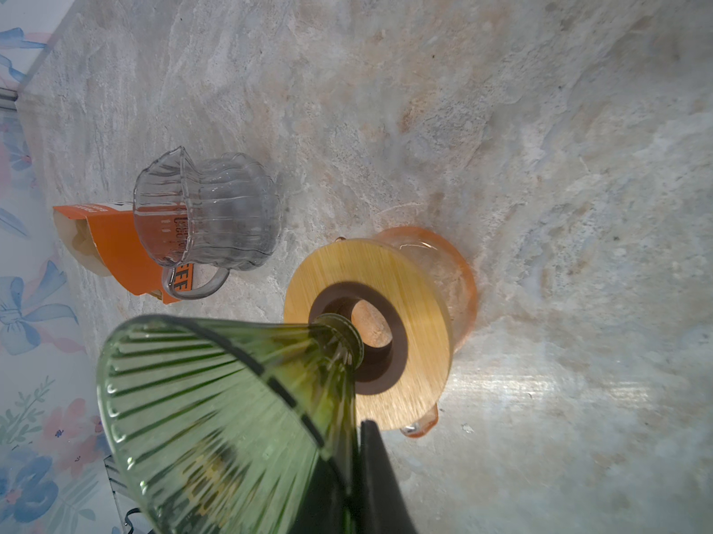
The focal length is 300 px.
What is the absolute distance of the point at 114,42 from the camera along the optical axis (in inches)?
14.98

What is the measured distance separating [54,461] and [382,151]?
2.781 ft

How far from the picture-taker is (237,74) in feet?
0.972

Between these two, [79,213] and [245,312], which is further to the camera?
[245,312]

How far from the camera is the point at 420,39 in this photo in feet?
0.701

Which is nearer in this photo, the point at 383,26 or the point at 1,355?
the point at 383,26

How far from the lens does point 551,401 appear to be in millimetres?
215

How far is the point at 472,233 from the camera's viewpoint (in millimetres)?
220

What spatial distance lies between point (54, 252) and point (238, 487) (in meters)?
0.803

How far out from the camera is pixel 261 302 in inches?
13.27

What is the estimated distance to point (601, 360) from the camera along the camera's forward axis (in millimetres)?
197

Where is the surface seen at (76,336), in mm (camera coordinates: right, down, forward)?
(-609, 142, 643)

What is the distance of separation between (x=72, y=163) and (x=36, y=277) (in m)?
0.283

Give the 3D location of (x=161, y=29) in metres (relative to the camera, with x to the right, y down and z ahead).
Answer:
(-0.219, -0.252, 0.334)

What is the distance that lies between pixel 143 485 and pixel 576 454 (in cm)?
26.0

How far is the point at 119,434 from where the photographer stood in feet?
0.333

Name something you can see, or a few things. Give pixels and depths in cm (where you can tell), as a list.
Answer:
- orange box [108,245]: 27.8 cm
- grey glass carafe [211,212]

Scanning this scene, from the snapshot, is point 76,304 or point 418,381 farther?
point 76,304
